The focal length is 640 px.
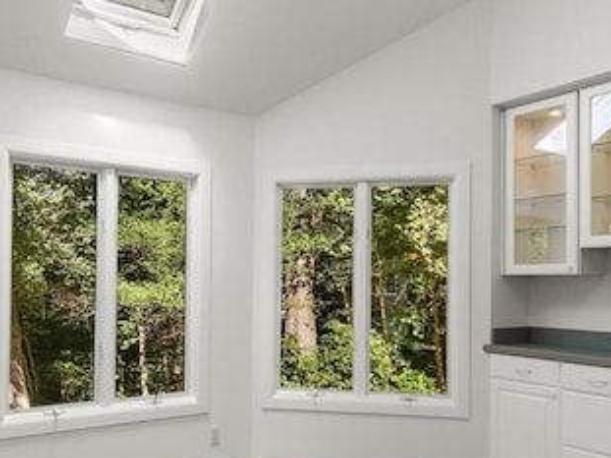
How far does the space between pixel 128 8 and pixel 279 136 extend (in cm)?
126

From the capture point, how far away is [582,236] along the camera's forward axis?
375 cm

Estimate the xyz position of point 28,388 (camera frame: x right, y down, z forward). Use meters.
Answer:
(-1.57, 0.90, 3.46)

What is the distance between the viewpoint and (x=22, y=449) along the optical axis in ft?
10.8

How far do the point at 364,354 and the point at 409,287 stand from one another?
1.74ft

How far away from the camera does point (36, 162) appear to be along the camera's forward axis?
3536mm

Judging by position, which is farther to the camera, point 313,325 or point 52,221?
point 313,325

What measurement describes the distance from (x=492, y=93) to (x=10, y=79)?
9.32 ft

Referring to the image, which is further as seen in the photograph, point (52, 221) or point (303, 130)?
point (303, 130)

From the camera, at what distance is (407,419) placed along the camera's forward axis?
161 inches

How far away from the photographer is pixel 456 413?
4042 mm

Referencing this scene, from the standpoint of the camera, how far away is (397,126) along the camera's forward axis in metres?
4.24

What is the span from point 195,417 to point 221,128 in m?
1.88

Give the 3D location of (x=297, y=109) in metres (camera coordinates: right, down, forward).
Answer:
(-0.07, -0.78, 4.34)

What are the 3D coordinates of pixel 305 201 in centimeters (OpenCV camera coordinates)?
(-1, -18, 438)

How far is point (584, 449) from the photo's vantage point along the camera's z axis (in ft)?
11.3

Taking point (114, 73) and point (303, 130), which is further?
point (303, 130)

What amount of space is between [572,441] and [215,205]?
2.48 meters

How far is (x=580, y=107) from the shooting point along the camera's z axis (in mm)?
3808

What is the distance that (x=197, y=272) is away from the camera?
4.06 metres

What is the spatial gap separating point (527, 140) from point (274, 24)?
1.71 meters
